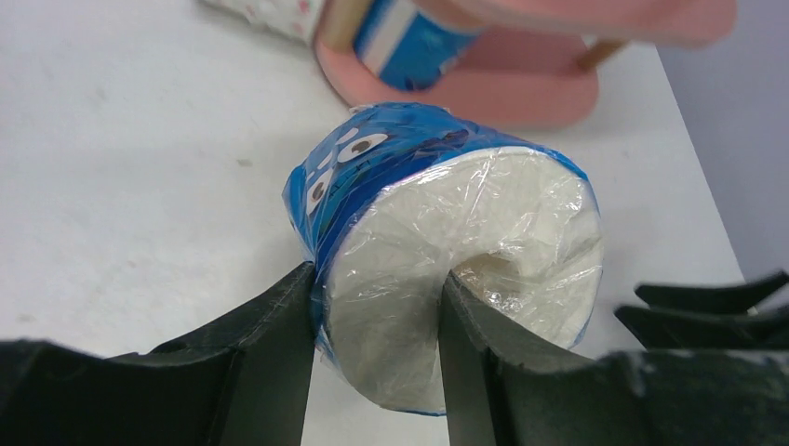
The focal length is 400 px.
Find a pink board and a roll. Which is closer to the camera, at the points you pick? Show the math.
Pink board: pixel (516, 85), depth ≈ 48.5 cm
Roll: pixel (425, 195), depth ≈ 12.1 cm
Depths: 12.1 < 48.5
Closer to the camera: roll
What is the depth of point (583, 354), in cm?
46.6
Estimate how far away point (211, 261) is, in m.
0.334
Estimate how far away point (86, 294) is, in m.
0.295
